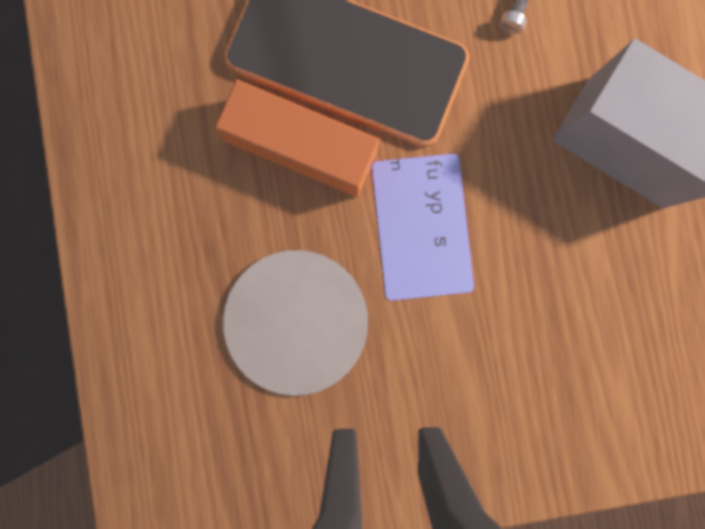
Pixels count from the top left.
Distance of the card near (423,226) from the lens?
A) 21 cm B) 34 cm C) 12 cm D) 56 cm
B) 34 cm
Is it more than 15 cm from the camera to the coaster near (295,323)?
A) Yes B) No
A) Yes
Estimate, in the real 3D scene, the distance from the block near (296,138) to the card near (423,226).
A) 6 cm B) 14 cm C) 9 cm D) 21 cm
C) 9 cm
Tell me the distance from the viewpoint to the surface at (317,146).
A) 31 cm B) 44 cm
A) 31 cm
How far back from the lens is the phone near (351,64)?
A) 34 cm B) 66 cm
A) 34 cm
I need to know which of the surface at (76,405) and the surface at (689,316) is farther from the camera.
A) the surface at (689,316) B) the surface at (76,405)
B) the surface at (76,405)
